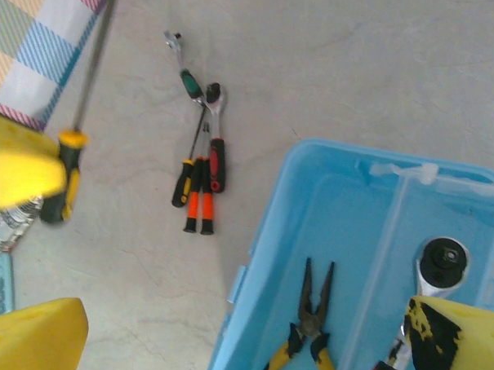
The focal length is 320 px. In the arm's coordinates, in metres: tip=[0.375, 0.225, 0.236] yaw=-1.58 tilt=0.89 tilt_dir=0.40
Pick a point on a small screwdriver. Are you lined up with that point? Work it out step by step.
Small screwdriver: at (57, 209)
Spot straight below the gripper: (356, 307)
Gap right in the picture: about -0.135 m
Gap up in the picture: about 0.057 m
Picture right, in the arm's axes = (cos(yaw), sin(yaw)) = (cos(-1.58), sin(-1.58)) = (-0.009, -1.000)
Picture up, in the arm's axes = (-sin(yaw), cos(yaw)) = (1.000, -0.009)
Move = gap right * picture right + gap up * picture up = -0.135 * (-0.009, -1.000) + 0.057 * (1.000, -0.009) = (0.058, 0.134) m
New position = tip + move = (0.375, 0.225) + (0.058, 0.134) = (0.433, 0.359) m
Distance to move = sqrt(0.058^2 + 0.134^2) = 0.146 m
Lined up (within 0.02 m)? 0.146 >= 0.02, so no
